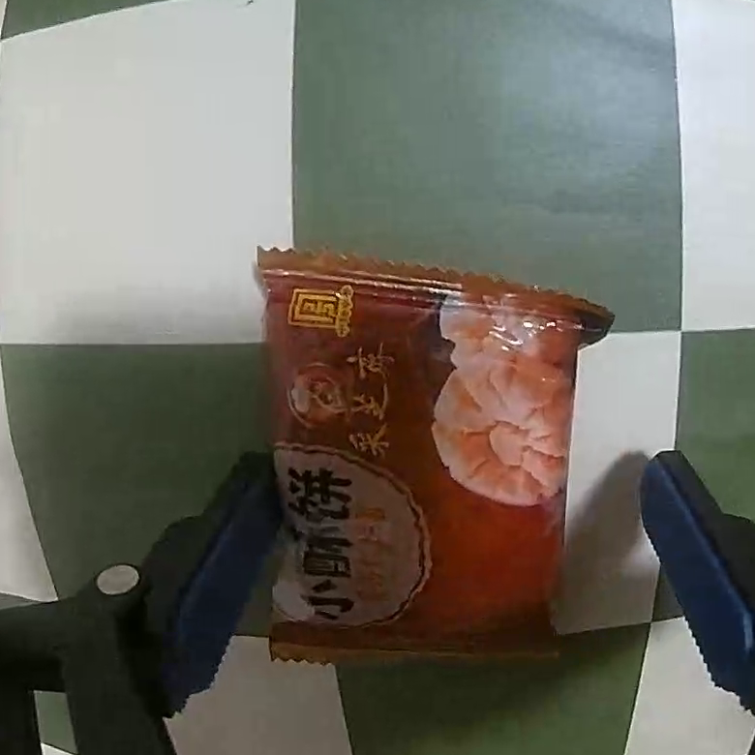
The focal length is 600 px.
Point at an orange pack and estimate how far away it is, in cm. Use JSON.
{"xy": [421, 390], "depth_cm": 9.2}
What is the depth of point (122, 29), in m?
0.090
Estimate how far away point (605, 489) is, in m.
0.106
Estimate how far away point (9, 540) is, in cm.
10.1
